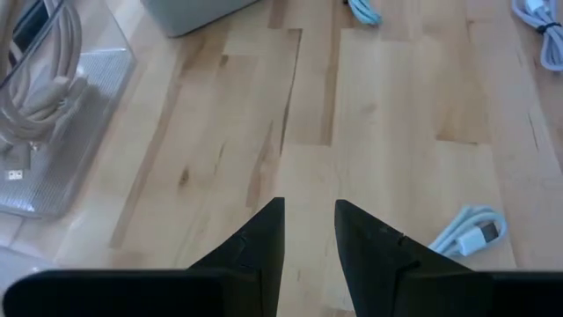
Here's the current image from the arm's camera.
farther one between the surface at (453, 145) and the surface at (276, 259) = surface at (453, 145)
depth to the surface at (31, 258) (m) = 0.24
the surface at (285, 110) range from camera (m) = 0.28
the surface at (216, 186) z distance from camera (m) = 0.25
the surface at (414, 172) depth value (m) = 0.23
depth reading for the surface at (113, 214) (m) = 0.25
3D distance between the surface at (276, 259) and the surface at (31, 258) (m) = 0.27
